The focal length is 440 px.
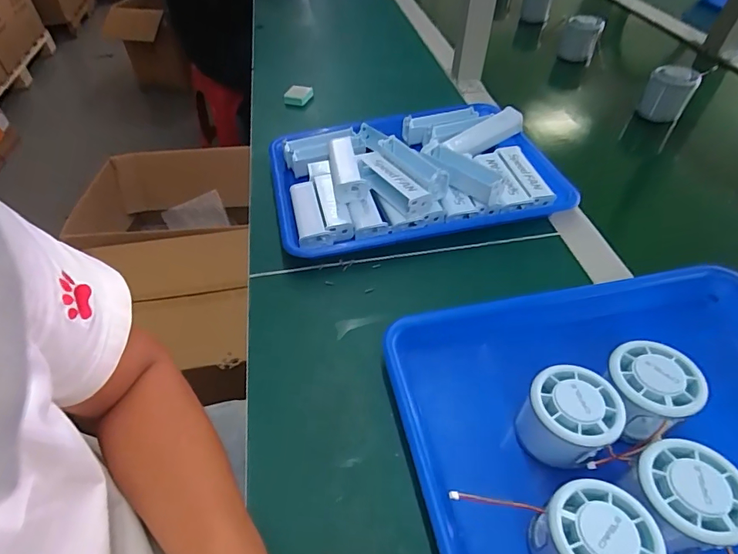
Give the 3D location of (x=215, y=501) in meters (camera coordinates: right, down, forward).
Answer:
(-0.103, 0.149, 0.281)

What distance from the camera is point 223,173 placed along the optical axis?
1228 mm

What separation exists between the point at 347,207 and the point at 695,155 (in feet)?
2.776

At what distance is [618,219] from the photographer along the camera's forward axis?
3.678 ft

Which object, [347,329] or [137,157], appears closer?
[347,329]

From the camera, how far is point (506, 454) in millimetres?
371

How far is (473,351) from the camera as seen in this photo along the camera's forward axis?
408 millimetres

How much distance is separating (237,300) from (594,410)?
0.691 meters

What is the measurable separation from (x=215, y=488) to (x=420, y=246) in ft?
1.048

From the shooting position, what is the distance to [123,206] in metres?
1.248

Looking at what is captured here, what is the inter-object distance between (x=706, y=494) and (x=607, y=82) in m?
1.415

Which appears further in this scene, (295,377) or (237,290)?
(237,290)

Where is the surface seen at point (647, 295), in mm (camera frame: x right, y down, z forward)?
(256, 17, 439)

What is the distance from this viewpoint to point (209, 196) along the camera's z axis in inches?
48.99

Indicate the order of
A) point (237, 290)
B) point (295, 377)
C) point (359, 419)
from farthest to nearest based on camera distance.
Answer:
point (237, 290) > point (295, 377) > point (359, 419)

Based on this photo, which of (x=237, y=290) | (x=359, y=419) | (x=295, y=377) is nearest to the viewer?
(x=359, y=419)

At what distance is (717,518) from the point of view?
271 mm

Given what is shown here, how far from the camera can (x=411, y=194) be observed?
0.480 meters

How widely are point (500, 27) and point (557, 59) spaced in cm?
37.9

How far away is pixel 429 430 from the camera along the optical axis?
0.364 meters

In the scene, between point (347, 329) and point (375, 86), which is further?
point (375, 86)

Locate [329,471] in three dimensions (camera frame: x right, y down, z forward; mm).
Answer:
(-32, 151, 339)

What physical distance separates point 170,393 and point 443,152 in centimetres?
39.2
